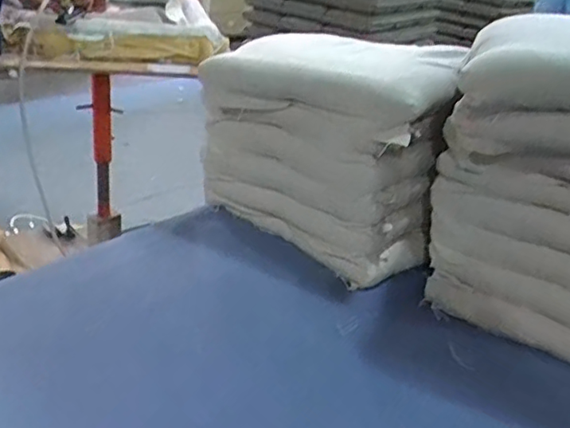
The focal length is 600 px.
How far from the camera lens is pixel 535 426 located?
87.5 centimetres

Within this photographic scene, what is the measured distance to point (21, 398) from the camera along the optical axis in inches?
33.00

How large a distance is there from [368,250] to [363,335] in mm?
178

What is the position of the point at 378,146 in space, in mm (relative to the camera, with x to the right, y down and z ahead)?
(162, -117, 1036)

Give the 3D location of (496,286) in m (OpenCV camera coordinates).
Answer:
(0.371, 0.127, 1.049)

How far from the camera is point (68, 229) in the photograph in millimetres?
2143

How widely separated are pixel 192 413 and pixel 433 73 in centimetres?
74.6

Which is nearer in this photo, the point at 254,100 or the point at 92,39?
the point at 254,100

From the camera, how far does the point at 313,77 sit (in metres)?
1.05

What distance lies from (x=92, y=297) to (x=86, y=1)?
29.79 inches

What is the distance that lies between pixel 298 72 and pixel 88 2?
0.67m

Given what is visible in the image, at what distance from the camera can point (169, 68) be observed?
1.44m

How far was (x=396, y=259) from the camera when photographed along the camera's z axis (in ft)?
3.82

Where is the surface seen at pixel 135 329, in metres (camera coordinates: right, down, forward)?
(-0.245, 0.189, 0.981)

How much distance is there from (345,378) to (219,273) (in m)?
0.32

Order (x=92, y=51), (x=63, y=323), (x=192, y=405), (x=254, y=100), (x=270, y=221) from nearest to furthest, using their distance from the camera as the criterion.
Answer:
1. (x=192, y=405)
2. (x=63, y=323)
3. (x=254, y=100)
4. (x=270, y=221)
5. (x=92, y=51)

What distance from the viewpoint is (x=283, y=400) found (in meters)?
0.86

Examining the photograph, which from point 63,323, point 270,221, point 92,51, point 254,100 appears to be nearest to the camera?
point 63,323

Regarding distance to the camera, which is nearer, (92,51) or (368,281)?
(368,281)

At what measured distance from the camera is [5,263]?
195.7cm

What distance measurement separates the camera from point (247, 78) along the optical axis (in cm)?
114.5

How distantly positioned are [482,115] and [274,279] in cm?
47.3
